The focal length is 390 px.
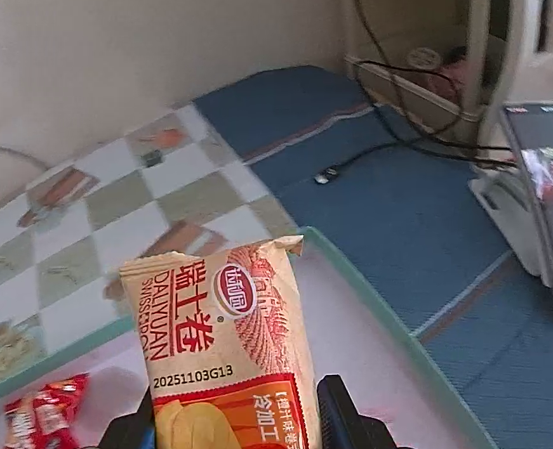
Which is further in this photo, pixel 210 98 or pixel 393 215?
pixel 210 98

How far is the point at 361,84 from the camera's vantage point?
47.2 cm

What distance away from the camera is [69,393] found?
0.686 feet

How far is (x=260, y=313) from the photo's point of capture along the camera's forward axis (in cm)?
10.3

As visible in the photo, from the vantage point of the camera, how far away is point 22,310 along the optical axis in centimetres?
28.4

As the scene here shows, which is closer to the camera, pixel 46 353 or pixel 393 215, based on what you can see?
pixel 46 353

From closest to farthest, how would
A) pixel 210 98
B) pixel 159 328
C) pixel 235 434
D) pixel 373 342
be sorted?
pixel 235 434 → pixel 159 328 → pixel 373 342 → pixel 210 98

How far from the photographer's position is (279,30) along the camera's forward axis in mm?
492

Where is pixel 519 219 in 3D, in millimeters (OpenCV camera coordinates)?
(207, -12, 287)

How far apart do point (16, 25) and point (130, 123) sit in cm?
19.9

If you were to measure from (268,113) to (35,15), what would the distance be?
0.292 metres

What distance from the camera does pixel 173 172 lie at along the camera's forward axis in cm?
38.0

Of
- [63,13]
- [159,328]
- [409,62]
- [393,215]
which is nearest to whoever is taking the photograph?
[159,328]

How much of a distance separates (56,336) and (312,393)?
0.252m

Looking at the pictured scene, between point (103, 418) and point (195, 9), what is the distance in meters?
0.444

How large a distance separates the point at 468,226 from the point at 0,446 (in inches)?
15.93

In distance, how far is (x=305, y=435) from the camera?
83 mm

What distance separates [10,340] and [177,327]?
0.262m

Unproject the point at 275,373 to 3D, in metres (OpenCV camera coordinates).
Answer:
(0.000, 0.037, 0.092)

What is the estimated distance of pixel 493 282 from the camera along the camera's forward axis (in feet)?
0.844

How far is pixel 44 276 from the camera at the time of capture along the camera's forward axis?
0.308 metres

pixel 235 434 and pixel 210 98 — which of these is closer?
pixel 235 434

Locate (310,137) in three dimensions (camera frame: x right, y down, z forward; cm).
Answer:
(3.5, -9.0, 39.5)
